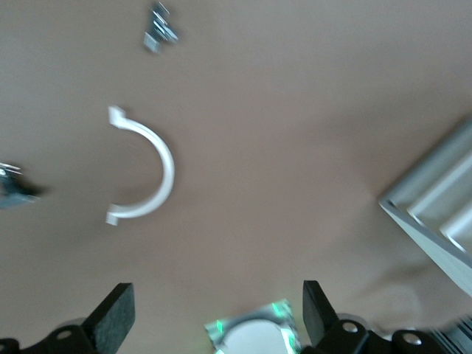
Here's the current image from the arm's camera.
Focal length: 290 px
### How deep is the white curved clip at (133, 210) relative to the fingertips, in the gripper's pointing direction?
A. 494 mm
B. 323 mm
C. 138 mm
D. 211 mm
B

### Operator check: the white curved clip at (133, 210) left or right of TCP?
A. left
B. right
A

